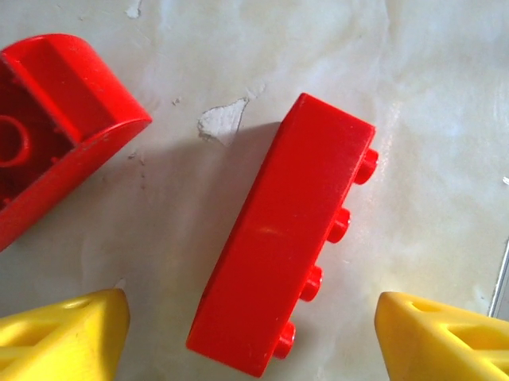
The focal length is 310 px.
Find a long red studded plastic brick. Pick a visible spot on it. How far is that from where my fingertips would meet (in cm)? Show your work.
Where the fingertips would meet: pixel (251, 307), depth ~ 9.4 cm
Long red studded plastic brick: pixel (278, 238), depth ~ 7.2 cm
Forward = object depth - fingertip depth = 7.2 - 9.4 = -2.2 cm
Right of the fingertips ~ 0.6 cm
Down from the fingertips ~ -2.4 cm
Straight-line distance = sqrt(forward**2 + right**2 + down**2) = sqrt((-2.2)**2 + 0.6**2 + (-2.4)**2) = 3.3 cm
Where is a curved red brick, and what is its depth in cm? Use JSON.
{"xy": [56, 119], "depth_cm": 7.7}
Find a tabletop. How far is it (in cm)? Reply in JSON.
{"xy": [437, 119], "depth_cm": 10.1}
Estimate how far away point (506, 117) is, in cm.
10.1
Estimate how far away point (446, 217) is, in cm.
10.2
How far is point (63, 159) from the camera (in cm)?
7.7
